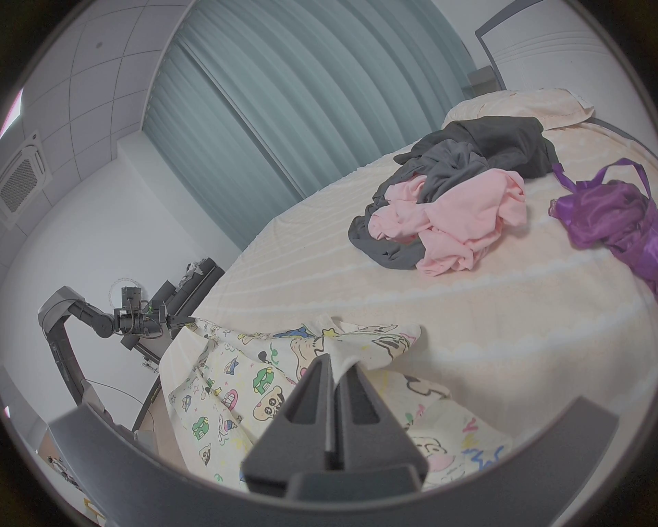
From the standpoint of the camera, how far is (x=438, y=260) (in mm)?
196

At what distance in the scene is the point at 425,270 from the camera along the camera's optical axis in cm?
21.1

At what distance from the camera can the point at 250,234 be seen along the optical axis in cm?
226.2

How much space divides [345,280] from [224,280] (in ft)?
2.976

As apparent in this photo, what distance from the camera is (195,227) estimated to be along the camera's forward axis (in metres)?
2.148

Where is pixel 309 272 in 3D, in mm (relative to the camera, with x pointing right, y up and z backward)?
(-45, -22, -407)

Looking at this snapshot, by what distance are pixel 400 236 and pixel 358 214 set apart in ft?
0.839

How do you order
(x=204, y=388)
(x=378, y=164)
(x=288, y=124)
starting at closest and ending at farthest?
(x=204, y=388) → (x=378, y=164) → (x=288, y=124)

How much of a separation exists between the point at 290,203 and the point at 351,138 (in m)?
0.858

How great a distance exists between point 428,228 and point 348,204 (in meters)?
0.431

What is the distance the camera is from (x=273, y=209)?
184.1 centimetres

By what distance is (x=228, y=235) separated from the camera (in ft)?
7.976

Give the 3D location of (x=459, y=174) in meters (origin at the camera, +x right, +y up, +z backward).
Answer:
(0.167, 0.113, -0.179)

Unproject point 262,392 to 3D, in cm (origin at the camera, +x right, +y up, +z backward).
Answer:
(-10.0, -19.3, -22.1)

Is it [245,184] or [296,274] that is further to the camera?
[245,184]

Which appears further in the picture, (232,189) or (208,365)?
(232,189)

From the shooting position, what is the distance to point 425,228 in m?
0.221

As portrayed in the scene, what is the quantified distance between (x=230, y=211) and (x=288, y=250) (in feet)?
6.324

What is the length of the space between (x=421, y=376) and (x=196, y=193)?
2.913 m

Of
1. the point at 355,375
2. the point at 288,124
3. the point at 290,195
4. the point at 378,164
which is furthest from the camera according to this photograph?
the point at 290,195

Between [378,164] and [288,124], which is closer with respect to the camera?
[378,164]

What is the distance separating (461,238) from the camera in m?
0.170

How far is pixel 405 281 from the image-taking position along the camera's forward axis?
0.231 m
